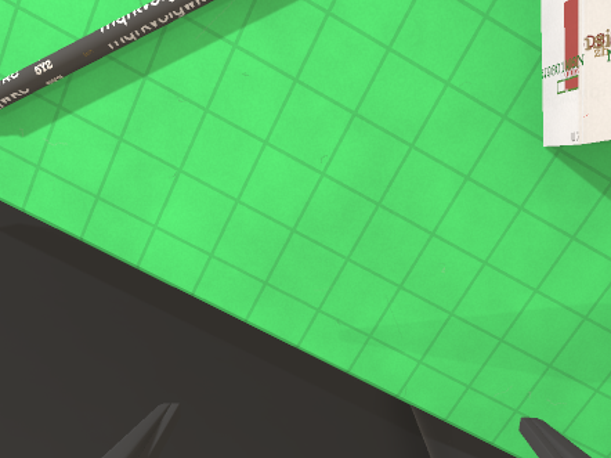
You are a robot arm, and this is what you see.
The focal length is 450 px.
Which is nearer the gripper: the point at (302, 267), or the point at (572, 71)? point at (302, 267)
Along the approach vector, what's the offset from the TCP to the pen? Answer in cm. 5.1
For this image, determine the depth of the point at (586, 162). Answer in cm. 16.2
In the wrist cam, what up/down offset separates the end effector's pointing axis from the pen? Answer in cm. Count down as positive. -11.0
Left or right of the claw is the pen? left
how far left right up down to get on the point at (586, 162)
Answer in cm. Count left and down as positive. (-8.8, -6.8)
